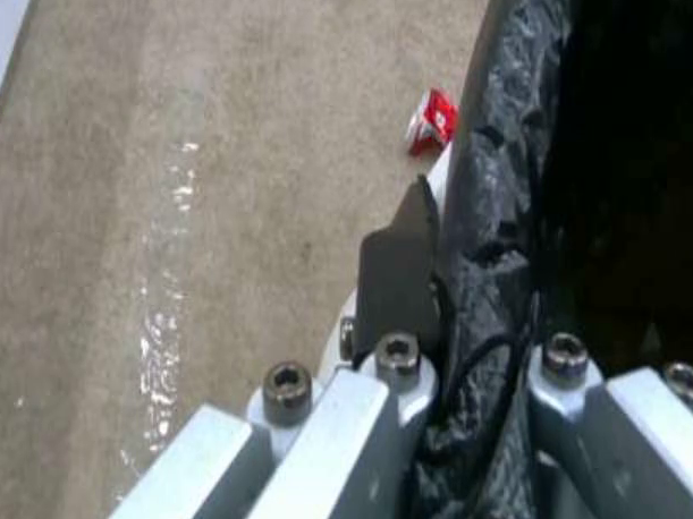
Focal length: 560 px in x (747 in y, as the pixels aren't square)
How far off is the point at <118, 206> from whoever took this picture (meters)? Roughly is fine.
~0.58 metres
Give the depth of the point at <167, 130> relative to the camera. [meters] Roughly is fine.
~0.62 metres
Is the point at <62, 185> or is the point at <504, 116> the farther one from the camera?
The point at <62, 185>
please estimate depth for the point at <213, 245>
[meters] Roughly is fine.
~0.56 metres
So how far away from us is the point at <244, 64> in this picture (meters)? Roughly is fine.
~0.66 metres
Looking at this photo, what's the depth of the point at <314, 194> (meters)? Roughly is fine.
~0.58 metres
